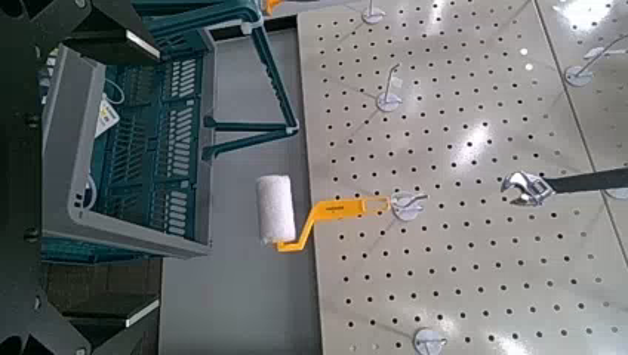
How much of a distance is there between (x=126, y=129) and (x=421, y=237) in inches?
16.86

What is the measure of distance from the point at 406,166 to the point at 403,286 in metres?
0.17

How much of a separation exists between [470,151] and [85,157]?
459 millimetres

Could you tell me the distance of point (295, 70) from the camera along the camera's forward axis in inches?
23.08

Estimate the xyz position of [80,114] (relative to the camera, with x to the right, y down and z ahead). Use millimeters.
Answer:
(-149, -41, 201)

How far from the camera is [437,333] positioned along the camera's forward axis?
1.334 ft

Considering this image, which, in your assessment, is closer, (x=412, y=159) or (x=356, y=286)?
(x=356, y=286)

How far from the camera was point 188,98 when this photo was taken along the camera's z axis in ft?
1.43

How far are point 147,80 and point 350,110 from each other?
0.991ft

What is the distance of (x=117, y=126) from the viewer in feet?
1.42

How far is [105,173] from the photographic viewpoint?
0.41 metres

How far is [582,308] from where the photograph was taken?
0.40 m

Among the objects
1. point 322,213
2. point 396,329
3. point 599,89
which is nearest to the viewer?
point 322,213

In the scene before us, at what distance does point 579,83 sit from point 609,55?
6.8 cm

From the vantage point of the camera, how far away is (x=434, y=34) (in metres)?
0.53

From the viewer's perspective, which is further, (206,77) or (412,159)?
(412,159)

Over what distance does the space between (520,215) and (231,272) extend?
0.43 m

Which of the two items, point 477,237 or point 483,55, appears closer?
point 477,237

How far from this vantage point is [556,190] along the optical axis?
1.164 ft

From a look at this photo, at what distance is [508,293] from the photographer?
41.0 cm

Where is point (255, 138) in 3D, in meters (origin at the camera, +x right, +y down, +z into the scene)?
(-0.075, -0.052, 0.403)

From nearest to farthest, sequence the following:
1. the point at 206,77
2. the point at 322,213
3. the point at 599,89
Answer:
the point at 322,213 → the point at 206,77 → the point at 599,89

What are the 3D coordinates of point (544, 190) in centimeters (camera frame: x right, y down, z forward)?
(25.5, 1.2, 35.4)
